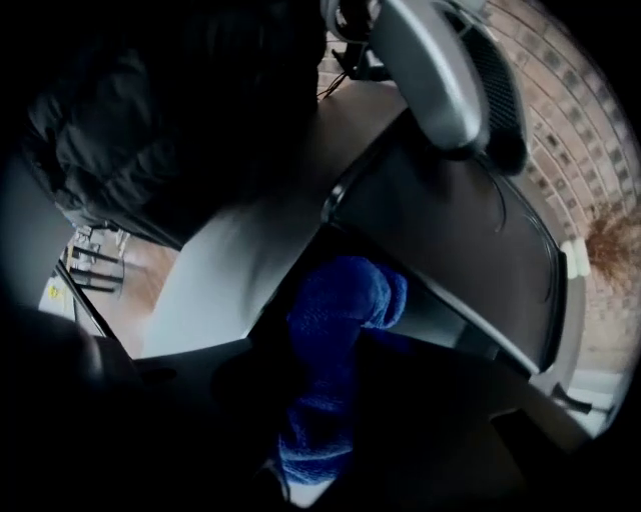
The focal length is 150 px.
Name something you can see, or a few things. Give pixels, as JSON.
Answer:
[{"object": "cloth", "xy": [346, 295]}]

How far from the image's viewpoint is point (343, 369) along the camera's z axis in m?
0.070

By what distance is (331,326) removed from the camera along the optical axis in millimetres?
83

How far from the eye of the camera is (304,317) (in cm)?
8.6

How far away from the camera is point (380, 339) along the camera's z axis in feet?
0.253

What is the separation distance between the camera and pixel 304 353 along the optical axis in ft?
0.256

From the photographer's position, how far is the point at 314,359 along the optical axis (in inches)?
2.96

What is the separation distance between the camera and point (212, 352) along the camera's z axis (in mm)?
49

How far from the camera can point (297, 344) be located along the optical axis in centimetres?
8.1
